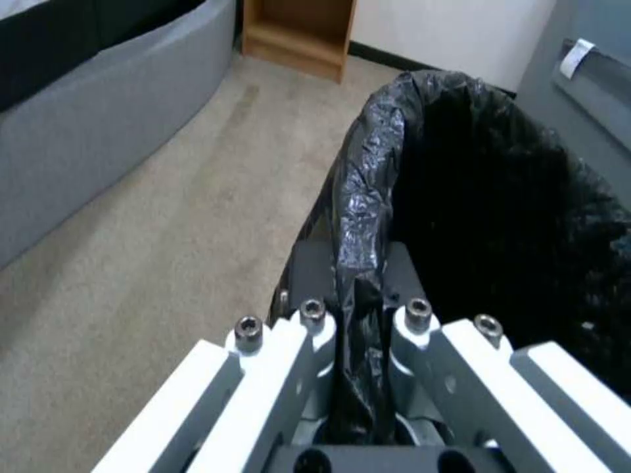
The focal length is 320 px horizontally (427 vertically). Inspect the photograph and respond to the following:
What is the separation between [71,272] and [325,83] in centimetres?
96.5

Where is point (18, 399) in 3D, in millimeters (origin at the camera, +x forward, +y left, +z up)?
(394, 369, -153)

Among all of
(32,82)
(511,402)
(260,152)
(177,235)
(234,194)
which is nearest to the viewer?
(511,402)

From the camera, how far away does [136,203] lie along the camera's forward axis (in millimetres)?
641

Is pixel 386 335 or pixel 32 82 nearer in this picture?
pixel 386 335

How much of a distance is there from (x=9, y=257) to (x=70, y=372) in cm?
19.5

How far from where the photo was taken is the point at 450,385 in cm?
7.6

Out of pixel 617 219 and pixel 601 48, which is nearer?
pixel 617 219

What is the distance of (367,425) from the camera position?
0.283 ft

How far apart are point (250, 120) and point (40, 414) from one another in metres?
0.70

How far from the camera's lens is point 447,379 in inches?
3.02

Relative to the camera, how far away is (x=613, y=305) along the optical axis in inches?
7.44

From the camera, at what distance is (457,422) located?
7.4 centimetres

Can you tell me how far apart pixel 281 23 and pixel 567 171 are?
1362 millimetres

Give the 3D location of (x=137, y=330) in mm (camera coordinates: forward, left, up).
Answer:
(480, 269, -109)

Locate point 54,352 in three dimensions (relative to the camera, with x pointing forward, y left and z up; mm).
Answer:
(436, 360, -122)

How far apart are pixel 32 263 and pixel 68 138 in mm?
163

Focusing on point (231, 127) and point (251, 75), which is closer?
point (231, 127)

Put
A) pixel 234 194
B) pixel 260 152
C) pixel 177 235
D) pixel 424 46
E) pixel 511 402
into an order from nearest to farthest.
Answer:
1. pixel 511 402
2. pixel 177 235
3. pixel 234 194
4. pixel 260 152
5. pixel 424 46

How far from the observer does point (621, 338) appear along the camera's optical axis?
0.19m

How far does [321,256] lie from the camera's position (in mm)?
112

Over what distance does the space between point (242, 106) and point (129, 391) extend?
2.354 feet

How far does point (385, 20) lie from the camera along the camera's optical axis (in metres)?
1.42
